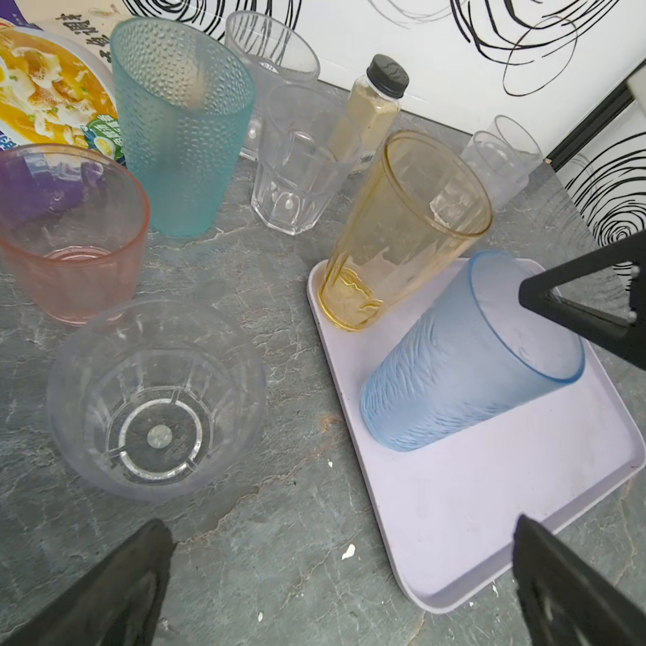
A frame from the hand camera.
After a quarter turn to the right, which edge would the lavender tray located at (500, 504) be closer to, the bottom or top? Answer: bottom
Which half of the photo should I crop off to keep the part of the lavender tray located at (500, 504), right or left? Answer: left
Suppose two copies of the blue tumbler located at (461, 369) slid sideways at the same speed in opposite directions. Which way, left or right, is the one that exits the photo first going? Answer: right
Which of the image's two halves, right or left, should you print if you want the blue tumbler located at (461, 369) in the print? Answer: right
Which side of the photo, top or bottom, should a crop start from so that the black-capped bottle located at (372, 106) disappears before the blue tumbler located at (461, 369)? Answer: top
